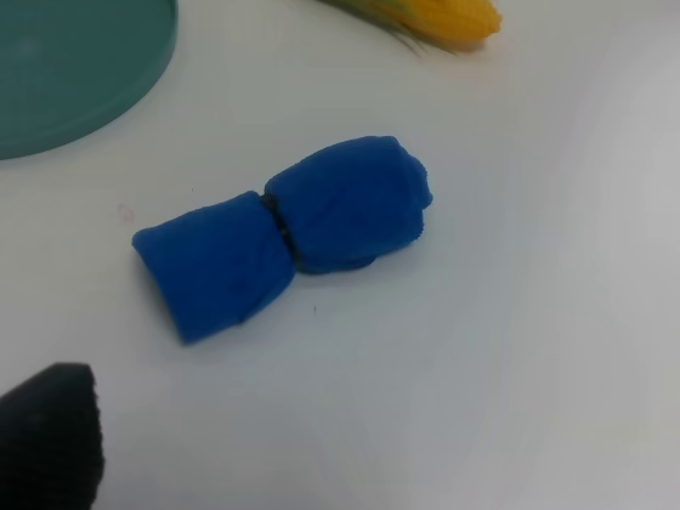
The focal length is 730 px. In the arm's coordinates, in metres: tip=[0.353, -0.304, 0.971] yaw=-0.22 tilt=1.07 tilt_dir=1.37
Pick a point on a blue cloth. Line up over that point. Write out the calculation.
Blue cloth: pixel (285, 233)
Spot straight below the gripper: below the image
Error right in the image: about -0.064 m
Error up in the image: about 0.194 m
Image right, in the arm's axes = (cos(yaw), sin(yaw)) = (cos(-0.22), sin(-0.22)) = (0.976, -0.218)
Image up, in the arm's axes = (-sin(yaw), cos(yaw)) = (0.218, 0.976)
Move = error right * image right + error up * image up = -0.064 * (0.976, -0.218) + 0.194 * (0.218, 0.976) = (-0.020, 0.203) m
New position = tip + move = (0.353, -0.304) + (-0.020, 0.203) = (0.333, -0.101) m
Distance to move = sqrt((-0.020)^2 + 0.203^2) = 0.204 m
Lined up to begin with (within 0.02 m)? 0.204 >= 0.02, so no
